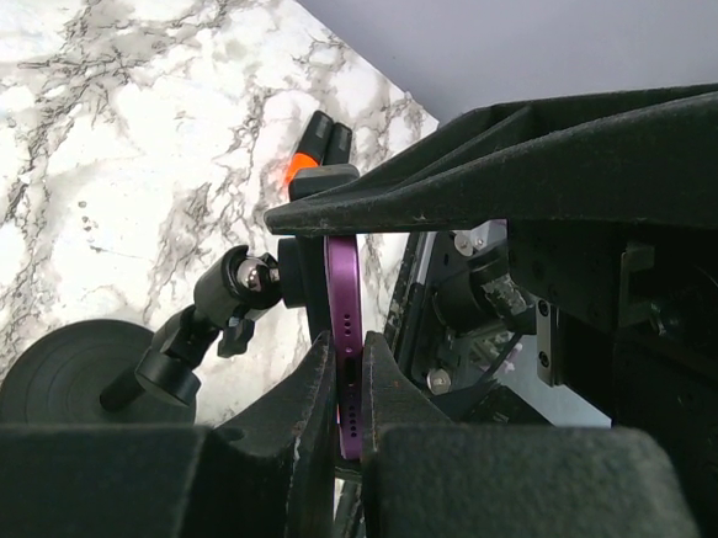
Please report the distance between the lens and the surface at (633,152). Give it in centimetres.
Roughly 7.1 centimeters
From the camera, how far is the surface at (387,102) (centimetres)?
Roughly 61.1 centimeters
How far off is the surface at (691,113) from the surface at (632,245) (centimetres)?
Roughly 5.8 centimeters
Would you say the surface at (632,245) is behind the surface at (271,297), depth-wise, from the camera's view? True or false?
False
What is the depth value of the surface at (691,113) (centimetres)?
Roughly 6.3 centimeters
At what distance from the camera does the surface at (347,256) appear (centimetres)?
Roughly 12.1 centimeters
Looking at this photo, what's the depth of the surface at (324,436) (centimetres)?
Roughly 8.4 centimeters
